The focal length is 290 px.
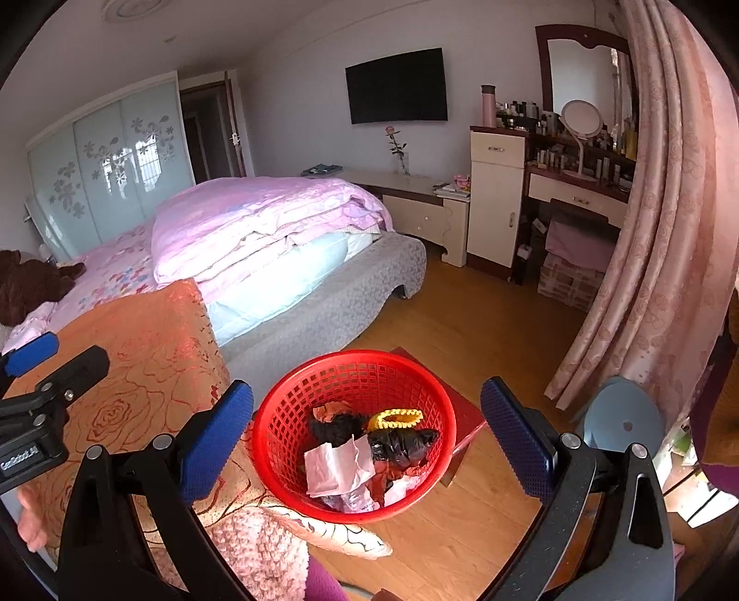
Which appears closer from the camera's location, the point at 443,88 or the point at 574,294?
the point at 574,294

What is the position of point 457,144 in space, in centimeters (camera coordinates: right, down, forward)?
(58.4, -102.4, 155.6)

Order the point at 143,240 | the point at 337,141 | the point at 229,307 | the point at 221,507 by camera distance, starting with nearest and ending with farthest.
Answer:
the point at 221,507
the point at 229,307
the point at 143,240
the point at 337,141

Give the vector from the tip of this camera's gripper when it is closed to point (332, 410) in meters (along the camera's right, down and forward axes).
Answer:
(-0.044, 0.094, 0.203)

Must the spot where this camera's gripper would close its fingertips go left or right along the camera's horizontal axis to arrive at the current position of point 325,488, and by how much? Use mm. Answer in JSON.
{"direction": "left", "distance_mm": 47}

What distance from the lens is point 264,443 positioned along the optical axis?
252 mm

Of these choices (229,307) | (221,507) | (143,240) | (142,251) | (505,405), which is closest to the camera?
(505,405)

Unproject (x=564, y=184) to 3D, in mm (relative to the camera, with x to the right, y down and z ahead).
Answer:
(831, -505, 909)

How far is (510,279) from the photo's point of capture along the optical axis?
1.381 m

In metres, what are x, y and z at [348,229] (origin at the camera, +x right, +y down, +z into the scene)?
(-0.071, -0.284, 1.067)

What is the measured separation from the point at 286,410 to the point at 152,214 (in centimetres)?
377.3

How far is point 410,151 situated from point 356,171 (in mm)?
601

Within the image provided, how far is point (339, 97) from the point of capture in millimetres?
2010

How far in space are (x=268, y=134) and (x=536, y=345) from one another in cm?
377.3

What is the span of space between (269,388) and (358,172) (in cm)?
195.5

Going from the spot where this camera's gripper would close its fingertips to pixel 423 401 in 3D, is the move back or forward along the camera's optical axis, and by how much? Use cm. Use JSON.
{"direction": "forward", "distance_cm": 18.1}

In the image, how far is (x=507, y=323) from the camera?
1.138 m

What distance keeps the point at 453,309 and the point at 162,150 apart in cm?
371.0

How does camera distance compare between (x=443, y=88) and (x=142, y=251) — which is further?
(x=443, y=88)

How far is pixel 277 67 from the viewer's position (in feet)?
7.561

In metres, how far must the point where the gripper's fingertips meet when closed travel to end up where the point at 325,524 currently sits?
0.199

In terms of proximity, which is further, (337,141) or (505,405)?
(337,141)

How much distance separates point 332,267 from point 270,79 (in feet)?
10.293

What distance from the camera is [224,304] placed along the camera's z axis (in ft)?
2.560

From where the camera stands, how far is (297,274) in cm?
92.7

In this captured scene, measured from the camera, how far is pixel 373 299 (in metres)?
1.120

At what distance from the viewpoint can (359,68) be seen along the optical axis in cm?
164.4
